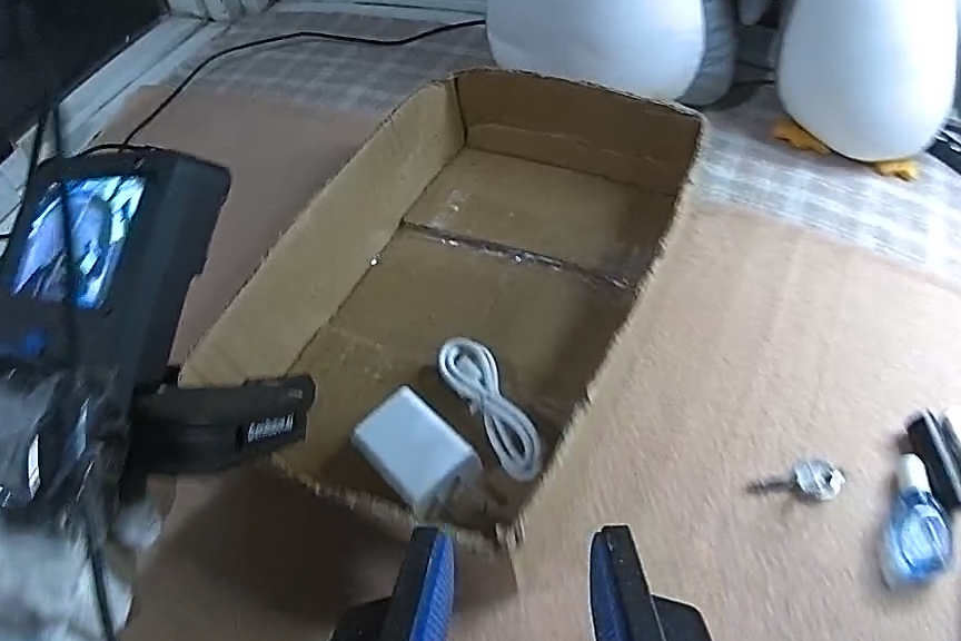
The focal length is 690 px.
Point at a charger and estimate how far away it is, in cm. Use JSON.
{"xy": [414, 449], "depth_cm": 28.6}
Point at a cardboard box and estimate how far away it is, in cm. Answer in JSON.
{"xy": [506, 211], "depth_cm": 39.7}
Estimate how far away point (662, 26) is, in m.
0.385
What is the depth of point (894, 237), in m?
0.381
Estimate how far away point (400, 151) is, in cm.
39.0
